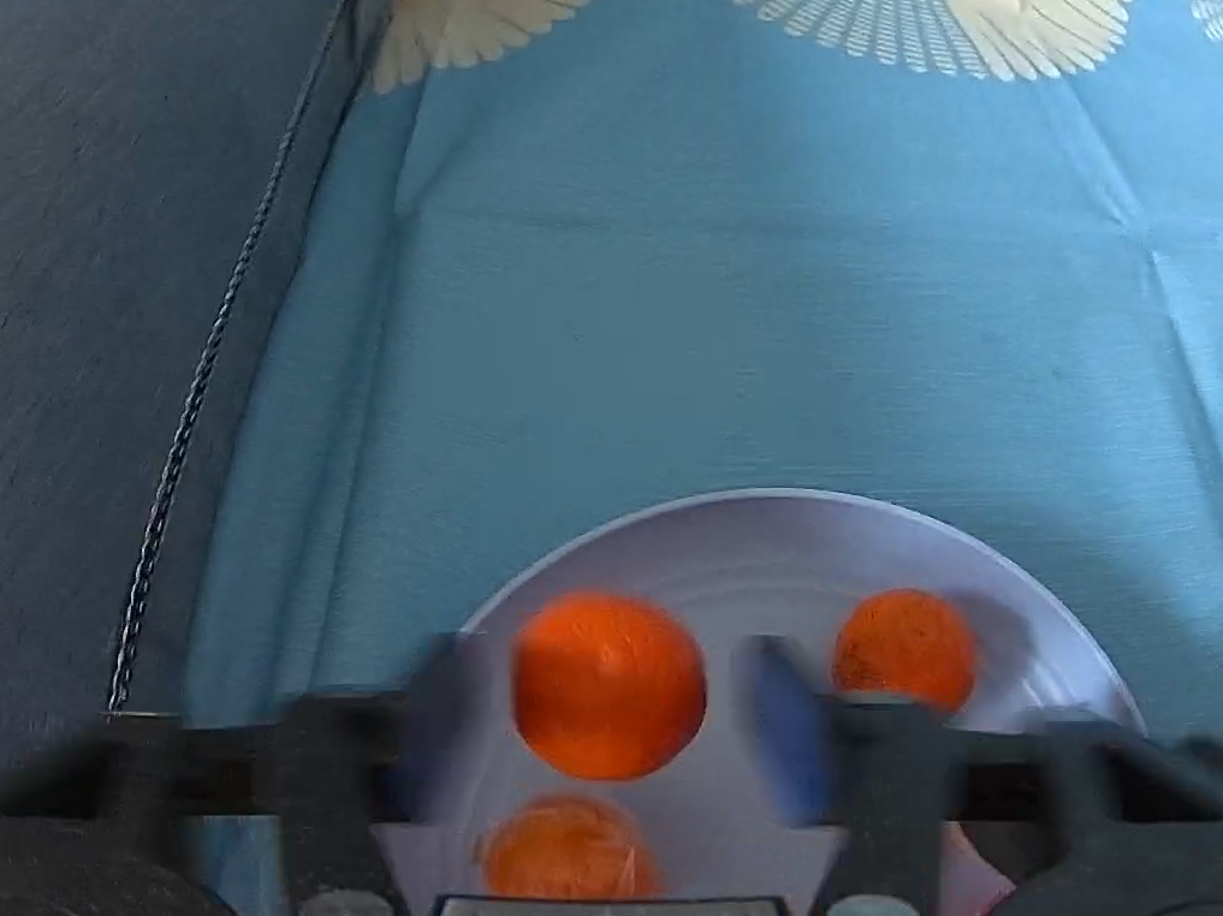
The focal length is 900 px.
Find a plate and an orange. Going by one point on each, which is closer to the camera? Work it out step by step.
Plate: at (744, 565), depth ≈ 23.1 cm
Orange: at (611, 689), depth ≈ 12.9 cm
Depths: 12.9 < 23.1
Closer: orange
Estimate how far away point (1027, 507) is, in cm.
25.6
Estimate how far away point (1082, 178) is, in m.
0.333
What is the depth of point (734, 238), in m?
0.315
